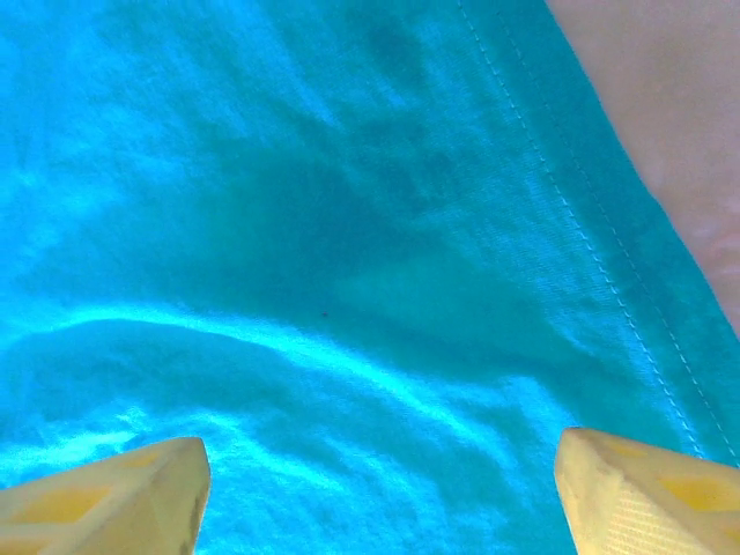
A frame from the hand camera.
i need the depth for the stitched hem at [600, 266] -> Looks like 10.5 centimetres.
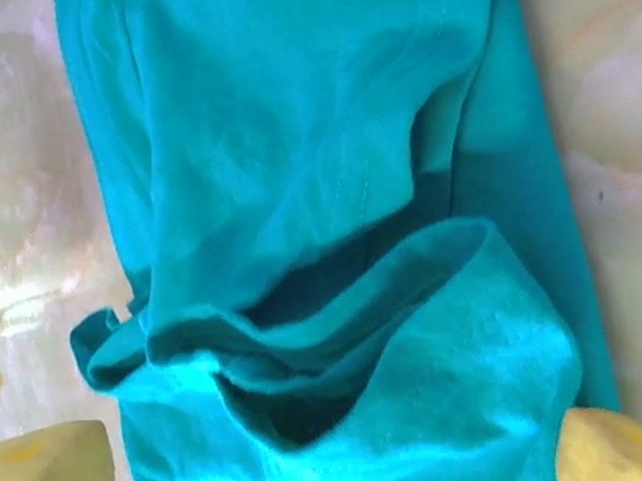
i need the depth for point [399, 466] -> Looks like 14.3 centimetres.
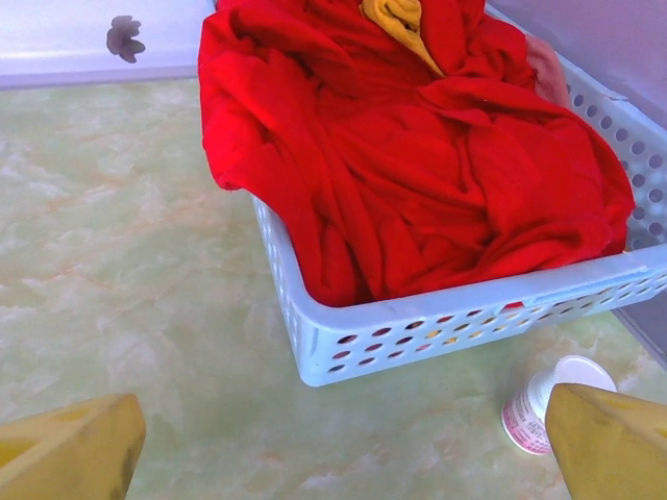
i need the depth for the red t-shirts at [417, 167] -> Looks like 20.1 centimetres.
